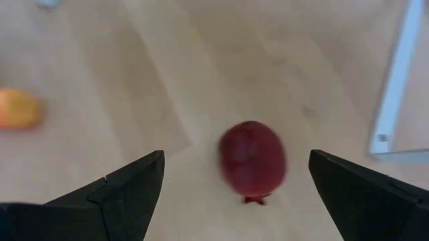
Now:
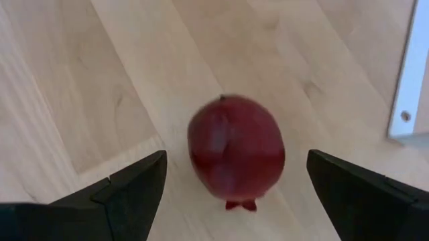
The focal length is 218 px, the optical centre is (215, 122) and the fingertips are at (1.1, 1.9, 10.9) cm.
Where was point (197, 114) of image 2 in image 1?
[226, 133]
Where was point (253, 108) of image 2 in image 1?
[267, 133]
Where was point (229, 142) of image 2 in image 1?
[250, 155]
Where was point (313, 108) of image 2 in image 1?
[310, 127]
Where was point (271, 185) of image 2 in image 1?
[277, 186]
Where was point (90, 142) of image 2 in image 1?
[139, 147]
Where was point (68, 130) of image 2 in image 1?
[124, 139]
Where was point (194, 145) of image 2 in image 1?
[224, 156]
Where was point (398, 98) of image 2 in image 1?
[376, 124]
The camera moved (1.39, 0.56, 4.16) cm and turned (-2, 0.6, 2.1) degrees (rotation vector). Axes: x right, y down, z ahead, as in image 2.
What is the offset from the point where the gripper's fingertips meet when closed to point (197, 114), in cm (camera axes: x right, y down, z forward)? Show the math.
Match in image 1: (226, 133)
Lens distortion: small
Without the rotation = (226, 133) rotated by (2, -0.6, -2.1) degrees = (224, 125)
Parallax in x = 224 - 197 = 27 px
Pixels from centre = 224 - 215 = 9 px
Depth = (focal length * move right - pixels from centre * move ahead) / parallax = (218 * 1.39 - 9 * 4.16) / 27 = (303.02 - 37.44) / 27 = 265.58 / 27 = 9.8 cm
Right of the camera = (x - centre x) * depth / focal length = (197 - 215) * 9.8 / 218 = -0.8 cm
Down from the camera = (y - centre y) * depth / focal length = (114 - 122) * 9.8 / 218 = -0.4 cm
From the fingertips = (right, down, depth) - fingertips = (-0.8, -0.4, 9.8) - (1.1, 1.9, 10.9) = (-1.9, -2.3, -1.1) cm
Would closing now pinch that exact spot? no
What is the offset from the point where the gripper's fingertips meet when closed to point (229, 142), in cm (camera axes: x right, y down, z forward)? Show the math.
Match in image 1: (250, 155)
Lens distortion: small
Without the rotation = (250, 155) rotated by (2, -0.6, -2.1) degrees = (249, 146)
Parallax in x = 249 - 229 = 20 px
Pixels from centre = 249 - 215 = 34 px
Depth = (focal length * move right - pixels from centre * move ahead) / parallax = (218 * 1.39 - 34 * 4.16) / 20 = (303.02 - 141.44) / 20 = 161.58 / 20 = 8.1 cm
Right of the camera = (x - centre x) * depth / focal length = (229 - 215) * 8.1 / 218 = 0.5 cm
Down from the camera = (y - centre y) * depth / focal length = (142 - 122) * 8.1 / 218 = 0.7 cm
From the fingertips = (right, down, depth) - fingertips = (0.5, 0.7, 8.1) - (1.1, 1.9, 10.9) = (-0.6, -1.2, -2.8) cm
Would closing now pinch that exact spot? no
